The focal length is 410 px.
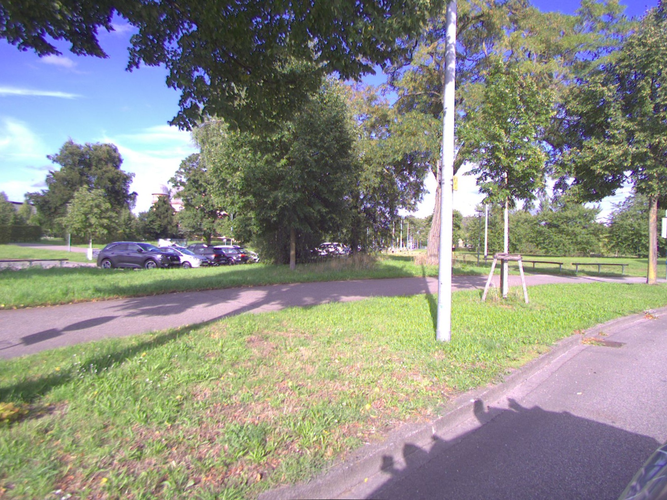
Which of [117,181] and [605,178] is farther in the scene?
[117,181]

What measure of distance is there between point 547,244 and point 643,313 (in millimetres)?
55662

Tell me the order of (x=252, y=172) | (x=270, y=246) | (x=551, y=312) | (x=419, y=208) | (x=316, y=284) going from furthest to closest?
(x=419, y=208) > (x=270, y=246) > (x=252, y=172) > (x=316, y=284) > (x=551, y=312)

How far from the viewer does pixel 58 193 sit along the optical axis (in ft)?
204

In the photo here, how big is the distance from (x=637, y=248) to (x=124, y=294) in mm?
63231

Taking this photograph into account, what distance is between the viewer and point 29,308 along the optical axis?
329 inches

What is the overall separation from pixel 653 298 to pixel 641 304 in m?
1.85

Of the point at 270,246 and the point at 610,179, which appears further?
the point at 270,246

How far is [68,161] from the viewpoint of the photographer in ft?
217

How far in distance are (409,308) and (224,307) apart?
396 cm

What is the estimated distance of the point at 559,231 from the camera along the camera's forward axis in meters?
61.6

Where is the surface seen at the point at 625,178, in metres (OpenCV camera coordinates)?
(11.26, -2.66, 15.78)

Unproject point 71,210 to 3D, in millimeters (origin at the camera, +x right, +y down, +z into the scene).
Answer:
(-21646, -3167, 34430)

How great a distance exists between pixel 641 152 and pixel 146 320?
632 inches

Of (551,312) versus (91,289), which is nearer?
(551,312)

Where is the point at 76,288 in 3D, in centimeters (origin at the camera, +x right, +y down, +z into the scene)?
(-591, 86, 960)

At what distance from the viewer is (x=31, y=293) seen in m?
9.13

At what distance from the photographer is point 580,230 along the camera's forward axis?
56369 mm

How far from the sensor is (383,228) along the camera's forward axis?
32.1m

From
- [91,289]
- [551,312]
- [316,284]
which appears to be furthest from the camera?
[316,284]

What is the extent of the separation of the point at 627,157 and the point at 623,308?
25.2 ft

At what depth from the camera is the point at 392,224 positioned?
28701mm

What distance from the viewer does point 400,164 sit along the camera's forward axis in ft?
79.4
